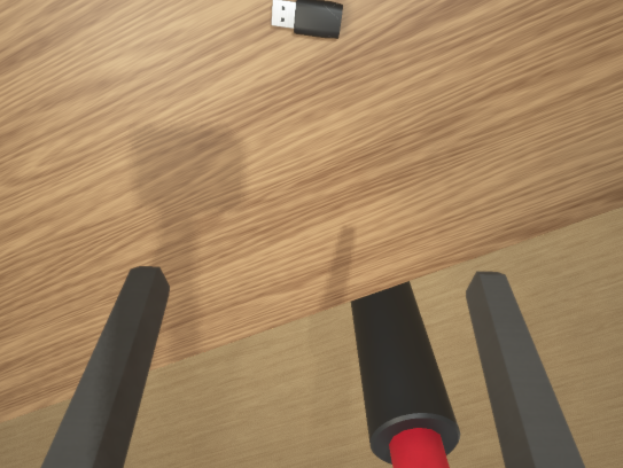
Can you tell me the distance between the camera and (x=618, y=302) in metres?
1.58

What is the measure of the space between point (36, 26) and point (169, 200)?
0.376 ft

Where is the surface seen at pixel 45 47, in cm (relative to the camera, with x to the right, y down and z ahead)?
(-14.5, -10.2, 23.3)

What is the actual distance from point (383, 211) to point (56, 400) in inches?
13.89

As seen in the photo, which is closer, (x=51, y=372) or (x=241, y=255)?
(x=241, y=255)

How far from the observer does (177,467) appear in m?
2.15

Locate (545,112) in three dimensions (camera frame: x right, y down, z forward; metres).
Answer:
(0.143, -0.074, 0.253)

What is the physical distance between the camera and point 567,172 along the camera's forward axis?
0.897ft

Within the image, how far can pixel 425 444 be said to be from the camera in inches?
14.69

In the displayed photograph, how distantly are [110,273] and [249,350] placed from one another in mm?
1458

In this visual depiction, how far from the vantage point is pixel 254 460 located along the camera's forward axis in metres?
2.12

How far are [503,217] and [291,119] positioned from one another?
16.2 centimetres

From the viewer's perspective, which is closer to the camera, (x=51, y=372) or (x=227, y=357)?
(x=51, y=372)

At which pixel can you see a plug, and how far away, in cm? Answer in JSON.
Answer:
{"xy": [309, 16], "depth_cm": 21.7}

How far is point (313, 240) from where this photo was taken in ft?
0.98

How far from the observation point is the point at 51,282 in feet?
1.04

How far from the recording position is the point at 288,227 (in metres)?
0.29

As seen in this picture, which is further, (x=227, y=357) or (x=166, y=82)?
(x=227, y=357)
